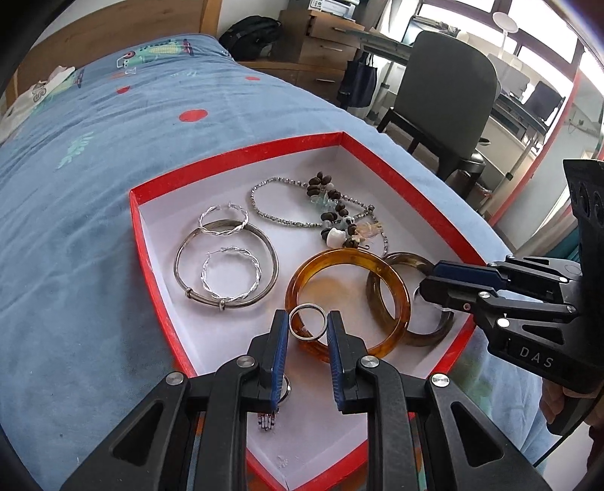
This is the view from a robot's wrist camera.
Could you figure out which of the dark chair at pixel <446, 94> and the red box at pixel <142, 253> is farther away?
The dark chair
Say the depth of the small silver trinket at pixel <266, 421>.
9.7 cm
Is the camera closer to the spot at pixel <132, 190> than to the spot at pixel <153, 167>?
Yep
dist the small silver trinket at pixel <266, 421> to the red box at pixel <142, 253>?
11.2 cm
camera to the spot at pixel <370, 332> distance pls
14.0 cm
